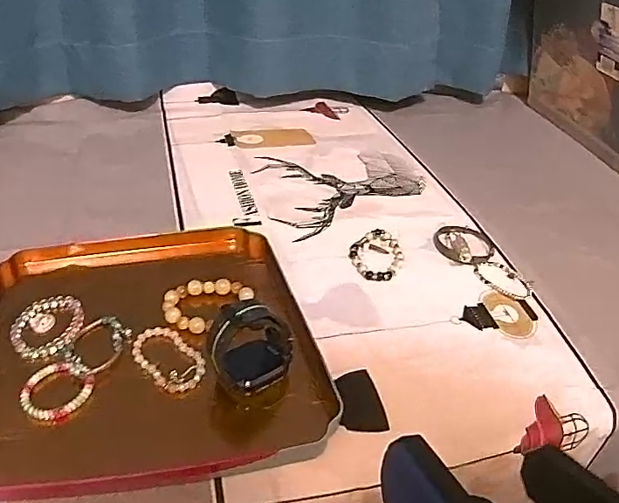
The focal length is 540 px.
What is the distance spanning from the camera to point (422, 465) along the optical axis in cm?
10.4

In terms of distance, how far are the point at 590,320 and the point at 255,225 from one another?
0.357m

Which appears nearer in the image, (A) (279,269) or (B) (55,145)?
(A) (279,269)

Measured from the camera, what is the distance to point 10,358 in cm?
36.7

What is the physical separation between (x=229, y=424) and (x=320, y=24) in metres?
0.633

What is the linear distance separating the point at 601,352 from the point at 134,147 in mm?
612

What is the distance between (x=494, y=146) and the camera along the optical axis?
78.9 cm

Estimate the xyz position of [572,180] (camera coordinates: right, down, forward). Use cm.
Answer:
(39.6, -10.6, 72.5)

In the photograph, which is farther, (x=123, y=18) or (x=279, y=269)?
(x=123, y=18)

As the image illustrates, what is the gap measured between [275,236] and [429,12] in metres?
0.494

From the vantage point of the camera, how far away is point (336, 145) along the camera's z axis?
2.409 feet

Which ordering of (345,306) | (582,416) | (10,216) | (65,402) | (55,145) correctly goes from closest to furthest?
(65,402) → (582,416) → (345,306) → (10,216) → (55,145)

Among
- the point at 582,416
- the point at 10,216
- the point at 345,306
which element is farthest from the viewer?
the point at 10,216

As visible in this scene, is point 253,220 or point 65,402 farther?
point 253,220

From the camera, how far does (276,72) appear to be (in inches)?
30.88

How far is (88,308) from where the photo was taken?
0.424 metres

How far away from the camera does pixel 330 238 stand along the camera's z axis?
1.781 feet

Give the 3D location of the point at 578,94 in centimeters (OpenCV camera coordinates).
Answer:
(48.7, -26.8, 83.2)

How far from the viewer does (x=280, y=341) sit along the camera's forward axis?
378mm

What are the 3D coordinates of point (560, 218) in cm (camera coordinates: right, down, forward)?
(32.2, -4.4, 62.8)

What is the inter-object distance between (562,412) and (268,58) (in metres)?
0.615

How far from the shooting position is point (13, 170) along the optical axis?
62.7cm

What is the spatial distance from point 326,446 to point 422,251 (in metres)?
0.257
